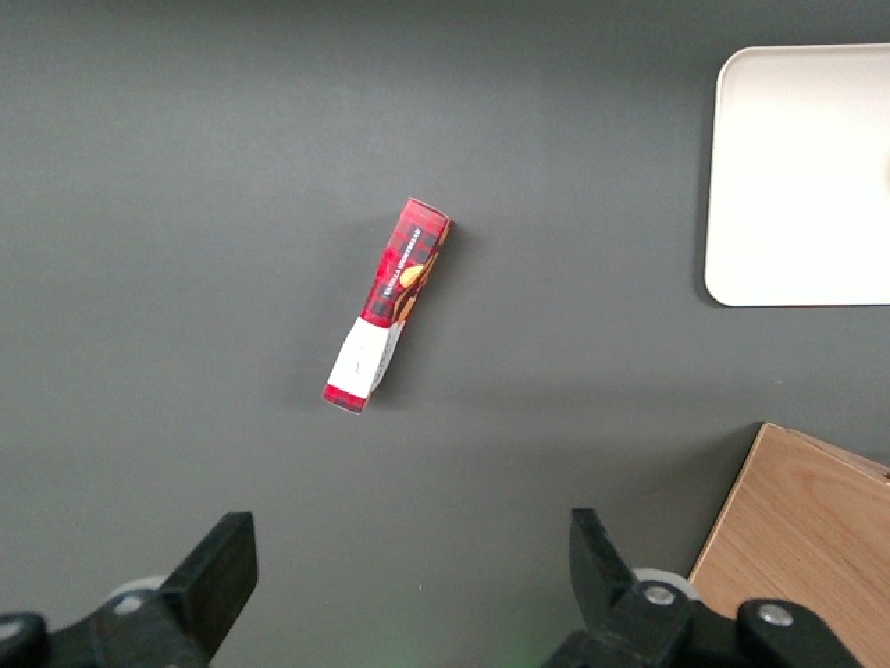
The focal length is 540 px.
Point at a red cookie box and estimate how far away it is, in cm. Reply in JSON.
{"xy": [388, 304], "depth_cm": 50.2}
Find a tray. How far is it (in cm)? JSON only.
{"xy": [800, 167], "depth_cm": 57.2}
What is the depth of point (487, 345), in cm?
61.0
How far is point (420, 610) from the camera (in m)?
0.668
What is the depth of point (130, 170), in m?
0.584
